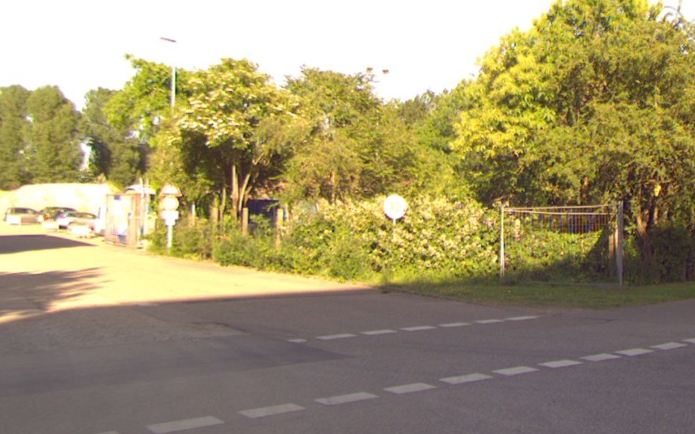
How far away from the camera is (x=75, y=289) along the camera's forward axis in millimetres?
17431

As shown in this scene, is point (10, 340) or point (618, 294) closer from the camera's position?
point (10, 340)

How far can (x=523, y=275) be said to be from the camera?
63.9 feet

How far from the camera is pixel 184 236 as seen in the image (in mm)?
30891

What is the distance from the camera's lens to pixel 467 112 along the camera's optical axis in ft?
86.0

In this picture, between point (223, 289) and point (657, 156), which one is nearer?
point (223, 289)

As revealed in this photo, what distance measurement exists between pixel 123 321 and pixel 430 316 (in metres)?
4.47

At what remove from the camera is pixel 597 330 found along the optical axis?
34.9 ft

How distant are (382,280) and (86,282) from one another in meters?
6.74

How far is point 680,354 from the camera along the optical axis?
871 cm

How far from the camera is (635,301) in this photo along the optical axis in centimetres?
1437

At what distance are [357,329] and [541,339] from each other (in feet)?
8.41

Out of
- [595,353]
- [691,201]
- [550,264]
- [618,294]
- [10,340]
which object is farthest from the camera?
[691,201]

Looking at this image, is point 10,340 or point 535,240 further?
point 535,240

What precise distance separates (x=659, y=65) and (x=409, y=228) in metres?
8.04

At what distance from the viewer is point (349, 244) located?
19.8 m

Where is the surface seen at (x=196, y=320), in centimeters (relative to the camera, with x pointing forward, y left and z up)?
(1234, 218, -148)

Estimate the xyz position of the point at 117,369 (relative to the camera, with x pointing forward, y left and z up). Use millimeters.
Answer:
(8279, 2212, -1437)

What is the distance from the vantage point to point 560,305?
13.8 metres

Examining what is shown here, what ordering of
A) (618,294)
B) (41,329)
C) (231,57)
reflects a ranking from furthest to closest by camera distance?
(231,57), (618,294), (41,329)

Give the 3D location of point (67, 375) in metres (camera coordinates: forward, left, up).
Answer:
(8.01, 2.59, -1.44)

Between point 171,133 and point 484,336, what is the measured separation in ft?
65.0

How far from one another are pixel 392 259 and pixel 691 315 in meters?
9.32
